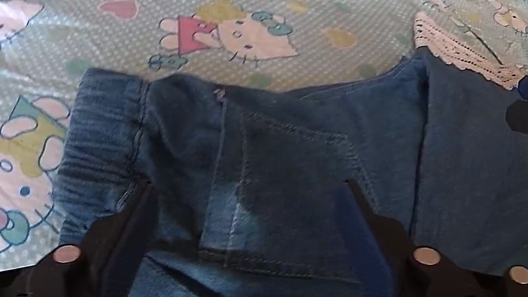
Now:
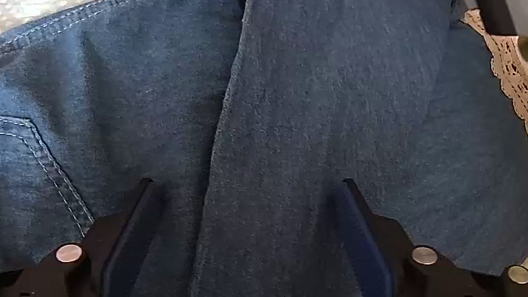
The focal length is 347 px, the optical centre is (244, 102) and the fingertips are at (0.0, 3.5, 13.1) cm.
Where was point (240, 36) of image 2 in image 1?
[424, 113]
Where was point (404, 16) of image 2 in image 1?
[501, 108]
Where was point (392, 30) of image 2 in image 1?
[493, 117]
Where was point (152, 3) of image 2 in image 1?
[384, 88]
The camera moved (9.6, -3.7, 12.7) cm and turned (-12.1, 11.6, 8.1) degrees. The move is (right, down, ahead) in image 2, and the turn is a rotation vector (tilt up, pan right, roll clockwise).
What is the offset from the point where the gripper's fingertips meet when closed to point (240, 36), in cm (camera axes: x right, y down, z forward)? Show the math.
Same point in image 1: (424, 113)
Lens distortion: too large to triangulate
Estimated depth ≈ 16.3 cm
Right of the camera = (x − centre x) × depth ÷ focal length = (240 − 244) × 16.3 ÷ 347 = -0.2 cm
Down from the camera = (y − centre y) × depth ÷ focal length = (36 − 102) × 16.3 ÷ 347 = -3.1 cm
Offset = (right, down, depth) − fingertips = (-0.2, -3.1, 16.3) − (0.0, 3.5, 13.1) = (-0.2, -6.6, 3.2) cm
Is that point where the fingertips would close? no
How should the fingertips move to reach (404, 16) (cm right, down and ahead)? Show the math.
Same point in image 1: (501, 108)
Lens distortion: too large to triangulate
Estimated depth ≈ 21.1 cm
Right of the camera ≈ 10.7 cm
Down from the camera ≈ -5.9 cm
Offset = (right, down, depth) − fingertips = (10.7, -5.9, 21.1) − (0.0, 3.5, 13.1) = (10.7, -9.4, 8.0) cm
Is that point where the fingertips would close? no
